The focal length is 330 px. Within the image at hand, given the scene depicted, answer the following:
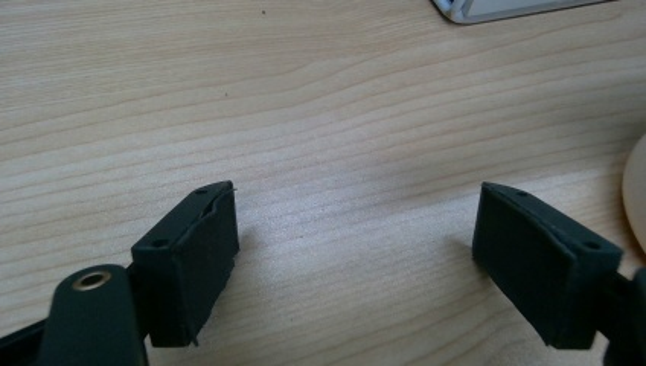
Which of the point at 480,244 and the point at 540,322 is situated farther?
the point at 480,244

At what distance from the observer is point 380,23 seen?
158 millimetres

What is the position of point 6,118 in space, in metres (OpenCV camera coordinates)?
(-0.124, -0.026, 0.129)

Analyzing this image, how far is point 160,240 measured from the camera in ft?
0.205

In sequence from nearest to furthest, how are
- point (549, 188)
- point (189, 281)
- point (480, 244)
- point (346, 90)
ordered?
point (189, 281) < point (480, 244) < point (549, 188) < point (346, 90)

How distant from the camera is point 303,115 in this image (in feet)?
0.429

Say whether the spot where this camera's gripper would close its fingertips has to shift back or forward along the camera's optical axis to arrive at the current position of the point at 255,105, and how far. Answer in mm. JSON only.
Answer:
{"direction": "forward", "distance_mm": 19}

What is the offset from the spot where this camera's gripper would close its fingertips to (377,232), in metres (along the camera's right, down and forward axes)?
(0.008, 0.009, -0.006)

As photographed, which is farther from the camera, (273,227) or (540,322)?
(273,227)

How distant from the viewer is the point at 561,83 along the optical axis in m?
0.140

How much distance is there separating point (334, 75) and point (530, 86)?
0.083 metres

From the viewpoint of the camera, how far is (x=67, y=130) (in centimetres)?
12.7

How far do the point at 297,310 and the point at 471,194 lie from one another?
70 millimetres

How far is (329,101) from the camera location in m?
0.134

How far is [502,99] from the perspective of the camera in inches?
5.33

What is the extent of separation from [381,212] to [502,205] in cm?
4.0

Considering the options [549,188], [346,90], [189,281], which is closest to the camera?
[189,281]

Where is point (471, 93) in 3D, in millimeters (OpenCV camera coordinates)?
(62, -37, 137)

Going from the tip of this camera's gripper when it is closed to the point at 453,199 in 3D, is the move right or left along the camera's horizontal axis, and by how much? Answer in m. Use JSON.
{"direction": "right", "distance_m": 0.035}

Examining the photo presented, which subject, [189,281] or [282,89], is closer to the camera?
[189,281]

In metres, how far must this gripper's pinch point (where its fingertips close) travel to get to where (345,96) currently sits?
0.048

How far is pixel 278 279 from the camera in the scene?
3.95 inches

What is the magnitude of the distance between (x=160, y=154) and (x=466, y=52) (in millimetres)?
137

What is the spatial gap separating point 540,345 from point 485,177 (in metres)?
0.054

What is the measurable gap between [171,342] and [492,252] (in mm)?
77

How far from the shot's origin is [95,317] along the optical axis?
5.0 cm

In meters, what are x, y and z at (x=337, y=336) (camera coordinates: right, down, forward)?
(0.004, 0.043, 0.093)
